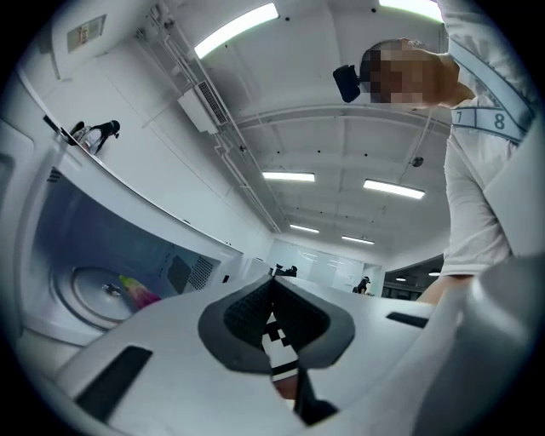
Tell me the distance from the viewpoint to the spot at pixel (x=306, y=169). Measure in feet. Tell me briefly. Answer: Around 10.8 ft.
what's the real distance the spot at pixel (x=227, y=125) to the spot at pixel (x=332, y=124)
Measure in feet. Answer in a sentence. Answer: I get 7.2 ft.
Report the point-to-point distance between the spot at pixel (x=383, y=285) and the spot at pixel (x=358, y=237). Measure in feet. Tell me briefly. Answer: approx 7.8 ft
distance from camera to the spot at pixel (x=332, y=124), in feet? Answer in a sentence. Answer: The depth is 6.6 ft.
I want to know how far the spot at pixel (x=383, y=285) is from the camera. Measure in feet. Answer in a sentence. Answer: It's 12.6 ft away.
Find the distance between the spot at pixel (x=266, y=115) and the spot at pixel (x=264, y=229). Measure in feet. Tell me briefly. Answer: Around 15.3 ft.
